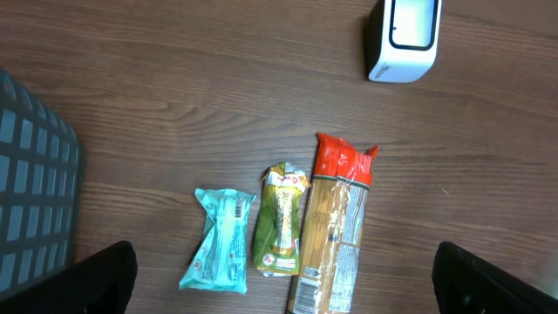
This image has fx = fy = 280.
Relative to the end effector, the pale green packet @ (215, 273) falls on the left.
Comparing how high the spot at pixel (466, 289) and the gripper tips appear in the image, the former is lower.
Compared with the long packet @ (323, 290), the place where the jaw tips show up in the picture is higher.
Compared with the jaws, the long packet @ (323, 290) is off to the right.
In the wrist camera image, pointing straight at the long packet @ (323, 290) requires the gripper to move down.
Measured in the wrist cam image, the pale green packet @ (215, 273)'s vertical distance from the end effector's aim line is 201 mm down.
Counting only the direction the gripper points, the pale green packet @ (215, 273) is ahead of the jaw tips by 172 mm.
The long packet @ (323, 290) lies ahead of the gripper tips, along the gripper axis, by 170 mm.
